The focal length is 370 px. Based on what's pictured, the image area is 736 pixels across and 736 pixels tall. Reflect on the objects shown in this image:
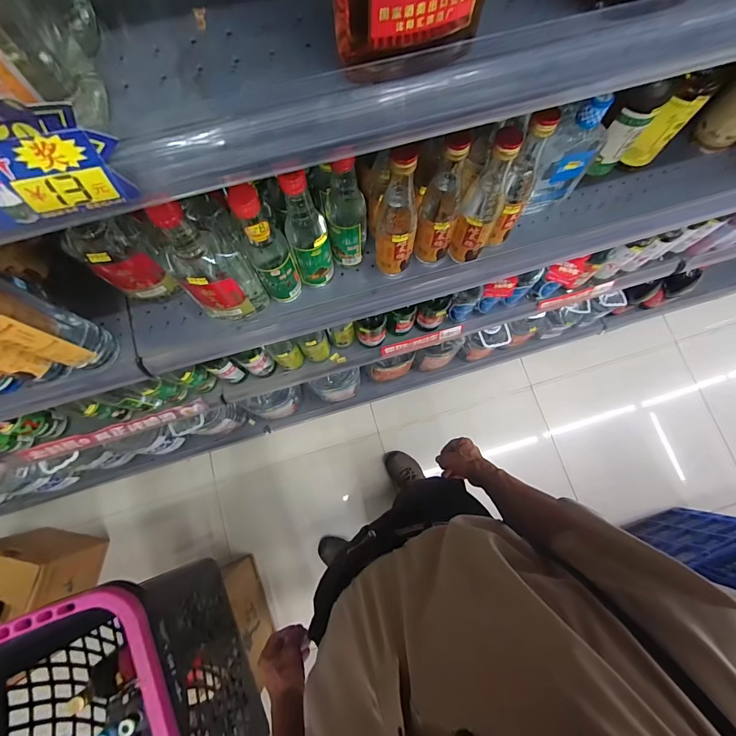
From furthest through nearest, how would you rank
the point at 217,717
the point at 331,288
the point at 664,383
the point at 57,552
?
the point at 664,383
the point at 57,552
the point at 217,717
the point at 331,288

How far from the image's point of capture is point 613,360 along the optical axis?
67.13 inches

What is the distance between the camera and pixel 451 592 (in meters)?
0.29

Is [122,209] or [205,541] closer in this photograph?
[122,209]

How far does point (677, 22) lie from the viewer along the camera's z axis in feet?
0.85

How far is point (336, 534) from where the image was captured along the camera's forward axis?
1278 mm

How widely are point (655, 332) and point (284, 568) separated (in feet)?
5.45

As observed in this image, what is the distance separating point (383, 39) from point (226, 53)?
4.39 inches

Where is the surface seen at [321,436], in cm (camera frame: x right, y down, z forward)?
(-17.2, 25.1, 136.6)

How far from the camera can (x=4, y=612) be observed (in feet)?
3.31

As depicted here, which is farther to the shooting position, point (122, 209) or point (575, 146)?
point (575, 146)

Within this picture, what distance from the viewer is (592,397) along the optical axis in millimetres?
1882

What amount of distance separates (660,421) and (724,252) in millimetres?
697

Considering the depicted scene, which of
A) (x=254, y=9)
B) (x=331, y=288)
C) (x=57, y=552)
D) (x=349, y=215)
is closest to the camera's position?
(x=254, y=9)

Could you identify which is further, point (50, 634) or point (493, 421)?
point (493, 421)

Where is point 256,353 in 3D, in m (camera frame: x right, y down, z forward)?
(-0.223, -0.030, 0.748)

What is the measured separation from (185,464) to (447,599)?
1280 mm

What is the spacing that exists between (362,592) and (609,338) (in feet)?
5.76

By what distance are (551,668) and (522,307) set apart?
2.745 ft

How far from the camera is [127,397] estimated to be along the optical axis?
2.504ft

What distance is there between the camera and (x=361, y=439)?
1.36 m

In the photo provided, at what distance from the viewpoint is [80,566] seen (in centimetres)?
115.0

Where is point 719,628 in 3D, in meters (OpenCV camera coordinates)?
(0.177, 0.131, 0.188)
